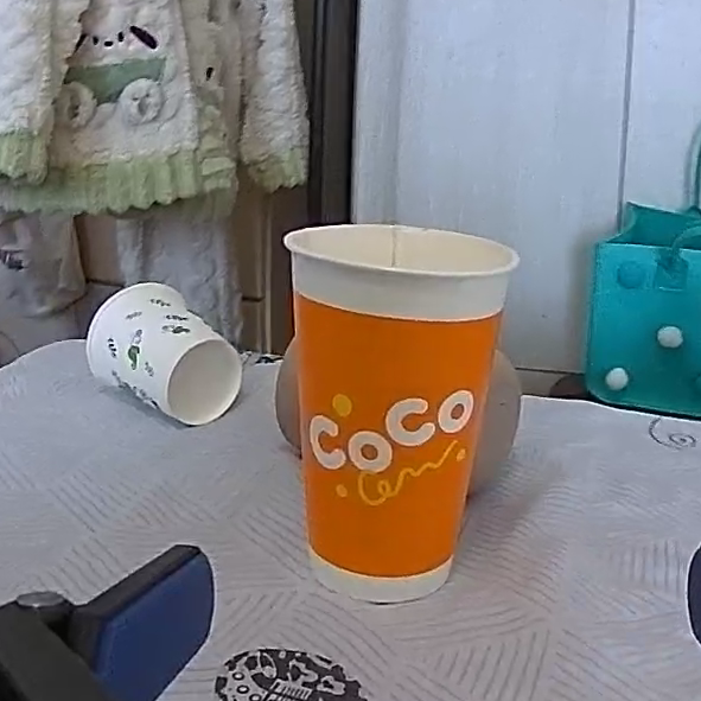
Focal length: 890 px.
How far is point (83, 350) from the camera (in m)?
0.592
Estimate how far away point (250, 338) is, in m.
1.361
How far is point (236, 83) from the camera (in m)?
1.093
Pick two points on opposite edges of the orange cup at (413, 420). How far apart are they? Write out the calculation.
Physical size ≈ 14.8 cm
Opposite edges: (400, 227), (425, 594)
Size in pixels = sqrt((425 - 400)^2 + (594 - 227)^2) = 368 px
